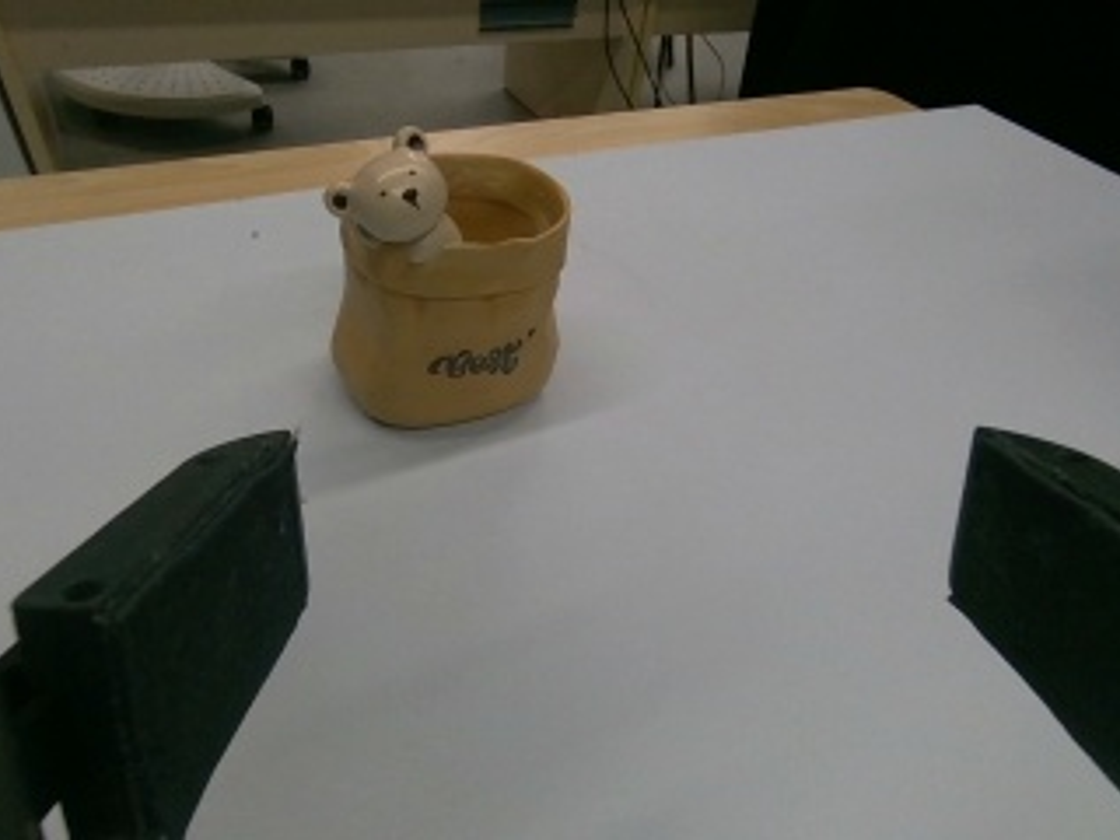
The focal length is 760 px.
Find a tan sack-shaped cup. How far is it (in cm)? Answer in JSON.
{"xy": [453, 292], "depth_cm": 24.2}
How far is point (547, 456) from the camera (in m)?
0.282
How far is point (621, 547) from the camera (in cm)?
25.5
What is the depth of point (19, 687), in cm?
6.1
